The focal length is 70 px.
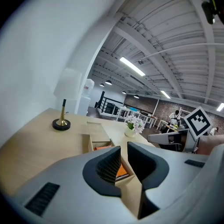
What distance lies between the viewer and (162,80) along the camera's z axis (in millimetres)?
2638

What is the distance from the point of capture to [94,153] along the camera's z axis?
7.8cm

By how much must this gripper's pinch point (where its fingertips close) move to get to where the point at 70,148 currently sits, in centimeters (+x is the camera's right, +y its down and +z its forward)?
(-24.5, 13.0, 18.7)

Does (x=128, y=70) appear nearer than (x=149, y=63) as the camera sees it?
No

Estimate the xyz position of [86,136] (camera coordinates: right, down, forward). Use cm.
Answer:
(-17.6, 16.5, 42.9)

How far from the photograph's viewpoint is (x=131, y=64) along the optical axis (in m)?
1.839

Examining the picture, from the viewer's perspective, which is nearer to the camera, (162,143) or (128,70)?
(162,143)

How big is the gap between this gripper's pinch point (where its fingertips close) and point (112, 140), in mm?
261

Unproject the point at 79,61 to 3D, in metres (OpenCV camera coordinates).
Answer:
(-0.487, -0.720, 0.786)

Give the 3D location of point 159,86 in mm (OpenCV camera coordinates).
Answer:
(2974, -1673, 3376)

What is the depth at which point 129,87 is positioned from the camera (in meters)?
4.867

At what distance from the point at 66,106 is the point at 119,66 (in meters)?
3.099

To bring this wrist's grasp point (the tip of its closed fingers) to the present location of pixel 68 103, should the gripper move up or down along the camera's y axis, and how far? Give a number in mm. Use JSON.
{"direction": "up", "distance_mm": 177}

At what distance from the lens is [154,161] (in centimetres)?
4.9

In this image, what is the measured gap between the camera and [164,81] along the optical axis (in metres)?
2.639

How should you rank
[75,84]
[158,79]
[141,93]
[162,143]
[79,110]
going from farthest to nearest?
1. [141,93]
2. [158,79]
3. [79,110]
4. [75,84]
5. [162,143]

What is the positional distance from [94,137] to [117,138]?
247 millimetres

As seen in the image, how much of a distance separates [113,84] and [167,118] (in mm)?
4776

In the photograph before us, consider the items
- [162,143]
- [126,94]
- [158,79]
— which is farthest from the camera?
[126,94]

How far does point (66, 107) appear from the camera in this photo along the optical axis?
0.931 metres

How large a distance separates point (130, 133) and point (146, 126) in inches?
149.02

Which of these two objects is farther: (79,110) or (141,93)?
(141,93)

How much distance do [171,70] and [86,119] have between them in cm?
326.7

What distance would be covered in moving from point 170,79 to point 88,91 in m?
3.079

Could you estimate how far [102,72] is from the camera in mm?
4636

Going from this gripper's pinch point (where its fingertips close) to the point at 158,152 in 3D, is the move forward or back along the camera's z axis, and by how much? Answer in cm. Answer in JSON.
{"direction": "back", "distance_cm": 4.9}

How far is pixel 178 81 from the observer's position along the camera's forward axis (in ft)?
6.421
